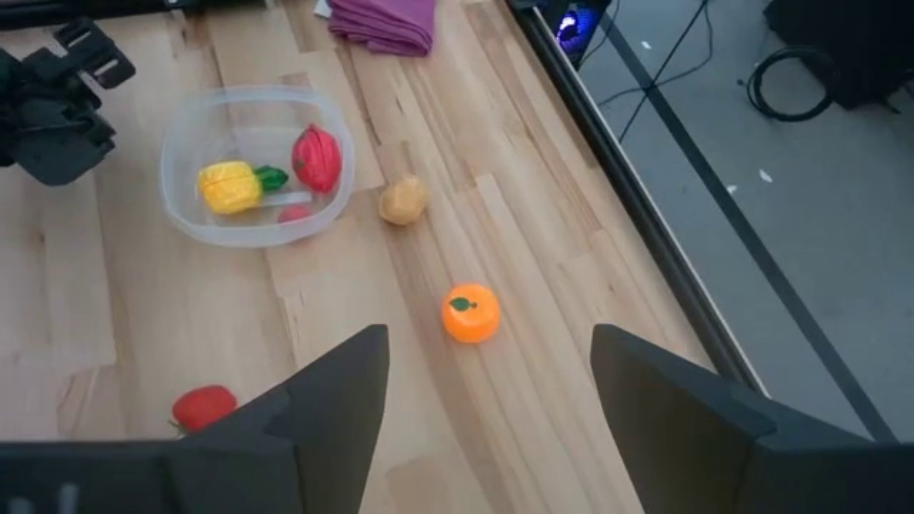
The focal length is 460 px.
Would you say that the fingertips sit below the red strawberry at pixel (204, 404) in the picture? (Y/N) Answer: N
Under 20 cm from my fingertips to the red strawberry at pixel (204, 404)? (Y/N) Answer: N
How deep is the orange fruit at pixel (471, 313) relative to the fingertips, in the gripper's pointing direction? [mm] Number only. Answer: 271
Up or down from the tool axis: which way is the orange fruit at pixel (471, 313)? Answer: down
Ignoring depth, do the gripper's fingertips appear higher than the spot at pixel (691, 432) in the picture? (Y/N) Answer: Y
